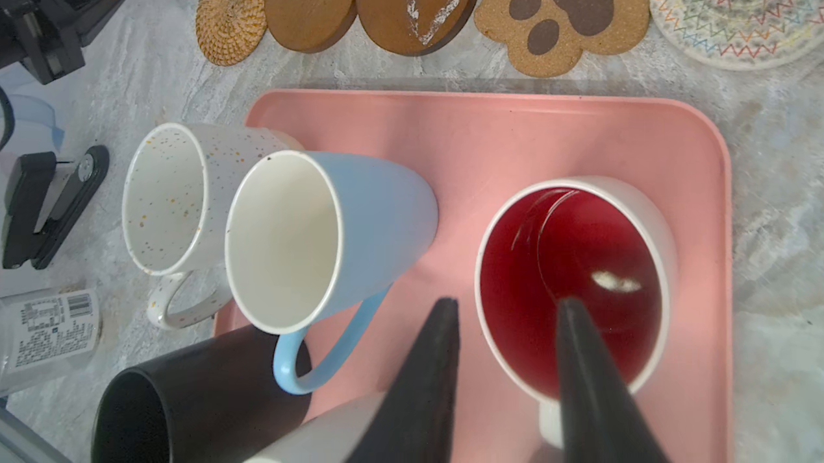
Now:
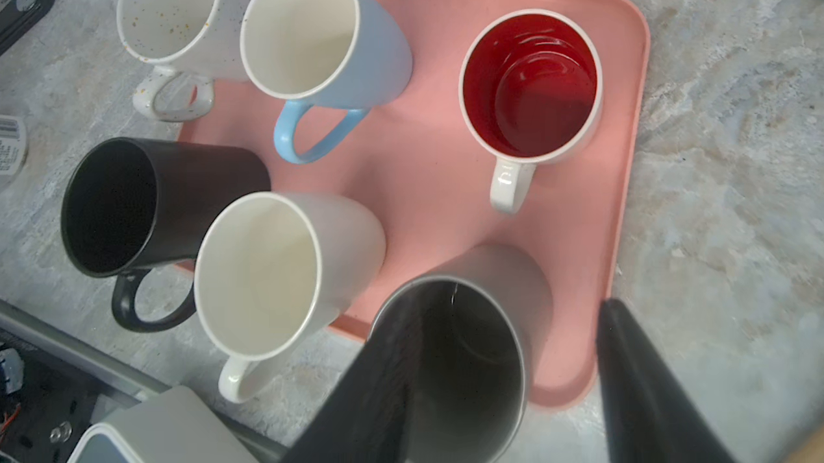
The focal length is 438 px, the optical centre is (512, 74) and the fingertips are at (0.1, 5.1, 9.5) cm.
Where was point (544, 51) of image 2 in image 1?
[585, 195]
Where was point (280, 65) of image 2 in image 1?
[274, 275]
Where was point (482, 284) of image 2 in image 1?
out of view
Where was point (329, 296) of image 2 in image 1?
out of view
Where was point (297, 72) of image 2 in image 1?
[292, 282]
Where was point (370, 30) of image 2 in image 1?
[371, 200]
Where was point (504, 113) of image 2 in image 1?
[548, 282]
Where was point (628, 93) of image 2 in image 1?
[712, 231]
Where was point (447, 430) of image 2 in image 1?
out of view
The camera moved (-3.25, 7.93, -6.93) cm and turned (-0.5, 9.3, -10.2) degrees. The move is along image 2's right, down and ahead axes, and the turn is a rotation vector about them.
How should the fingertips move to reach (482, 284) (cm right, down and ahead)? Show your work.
Match in image 1: out of view, so can't triangulate
Depth by eye: about 20.9 cm
Right of the camera: about -1.4 cm
Down from the camera: about 9.4 cm
Offset = (right, down, depth) - fingertips = (-1.4, 9.4, 20.9) - (0.1, 5.1, 9.5) = (-1.5, 4.3, 11.4) cm
Is that point where the fingertips would close? no
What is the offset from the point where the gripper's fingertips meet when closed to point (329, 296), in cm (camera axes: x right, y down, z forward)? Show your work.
Match in image 1: out of view, so can't triangulate
Depth by eye: about 24.8 cm
Right of the camera: about -10.3 cm
Down from the camera: about 11.8 cm
Offset = (right, down, depth) - fingertips = (-10.3, 11.8, 24.8) - (0.1, 5.1, 9.5) = (-10.4, 6.7, 15.3) cm
Is that point where the fingertips would close? no
